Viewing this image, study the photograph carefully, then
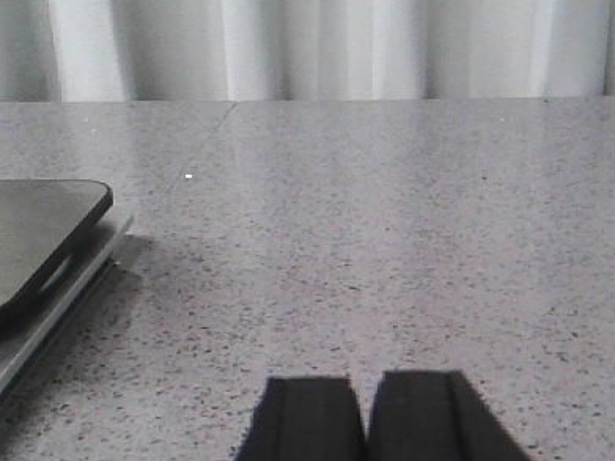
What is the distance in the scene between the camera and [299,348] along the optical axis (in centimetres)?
32.1

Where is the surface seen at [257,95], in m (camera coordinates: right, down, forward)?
(-0.046, -0.125, 0.715)

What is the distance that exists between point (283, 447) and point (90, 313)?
28.3 cm

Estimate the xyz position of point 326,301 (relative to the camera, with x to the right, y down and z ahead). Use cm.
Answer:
(0.9, 3.3, 35.7)

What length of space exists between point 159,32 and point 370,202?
1.152ft

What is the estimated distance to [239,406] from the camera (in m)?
0.287

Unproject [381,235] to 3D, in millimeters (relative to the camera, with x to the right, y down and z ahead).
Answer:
(41, 3, 423)

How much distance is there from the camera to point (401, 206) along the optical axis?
0.458 metres

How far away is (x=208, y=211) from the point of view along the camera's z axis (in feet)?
1.526

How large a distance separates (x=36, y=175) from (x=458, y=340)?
0.341 meters

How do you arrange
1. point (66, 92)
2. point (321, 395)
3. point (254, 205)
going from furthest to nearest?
point (66, 92), point (254, 205), point (321, 395)

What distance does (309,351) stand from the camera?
1.047 ft

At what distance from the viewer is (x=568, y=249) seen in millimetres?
396

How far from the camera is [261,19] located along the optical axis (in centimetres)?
68.9

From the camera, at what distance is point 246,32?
2.270 feet

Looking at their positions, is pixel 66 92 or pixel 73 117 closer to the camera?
pixel 73 117

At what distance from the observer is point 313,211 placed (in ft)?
1.504

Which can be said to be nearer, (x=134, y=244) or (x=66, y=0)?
(x=134, y=244)

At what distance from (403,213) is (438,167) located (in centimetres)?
8.4

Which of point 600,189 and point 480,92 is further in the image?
point 480,92

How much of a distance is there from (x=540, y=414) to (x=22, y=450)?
7.07 inches

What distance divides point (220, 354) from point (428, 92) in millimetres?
459

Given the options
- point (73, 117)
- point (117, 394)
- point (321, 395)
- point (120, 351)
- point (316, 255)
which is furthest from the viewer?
point (73, 117)
